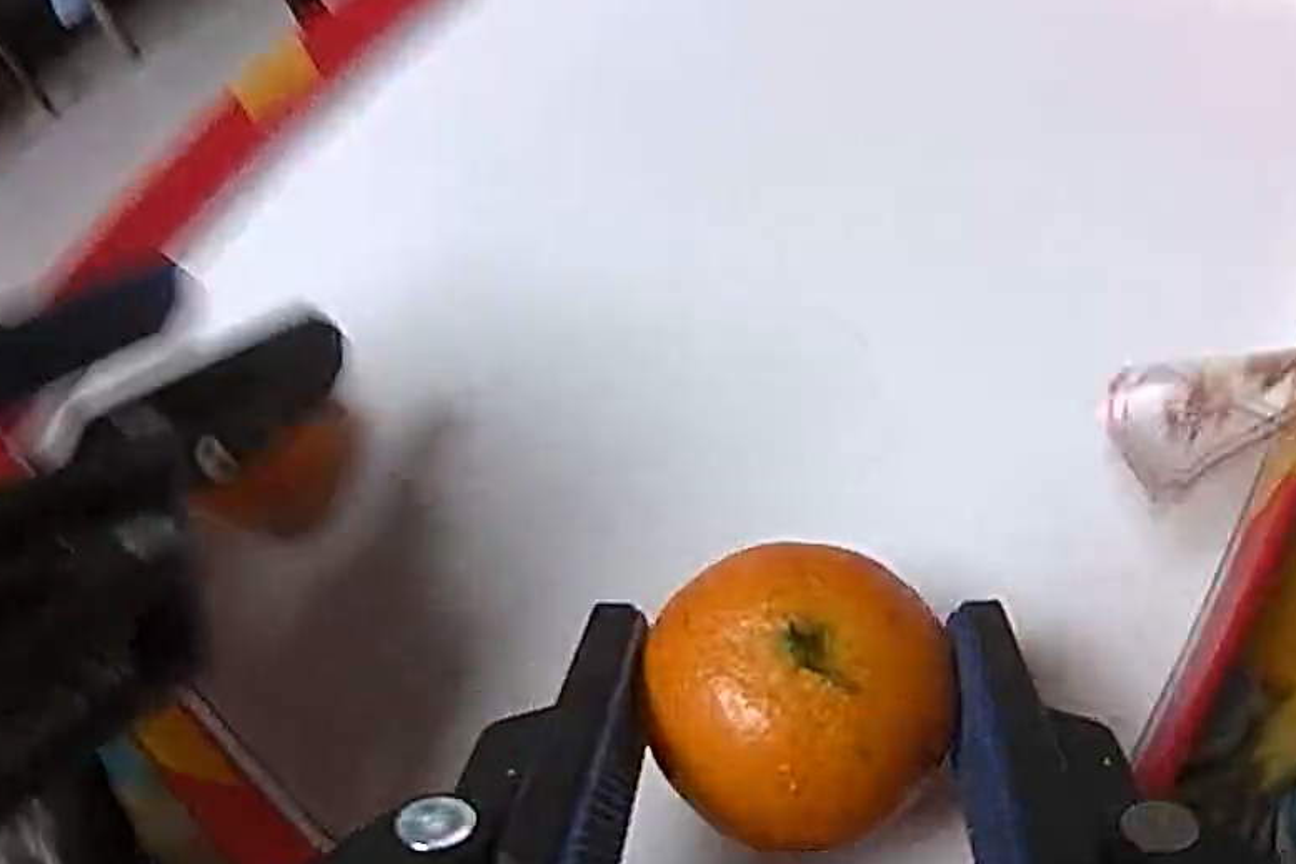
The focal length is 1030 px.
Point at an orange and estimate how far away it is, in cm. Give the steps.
Position in the image: (797, 675)
Edge pixels: (645, 696), (953, 696)
Size in the image = 953 - 645 = 308 px
True size ~ 3.3 cm
Distance from the camera = focal length * true size / size in the image = 1030 * 3.3 / 308 = 11.0 cm
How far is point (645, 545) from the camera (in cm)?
15.9
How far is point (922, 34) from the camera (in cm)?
22.2
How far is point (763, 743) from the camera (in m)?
0.099
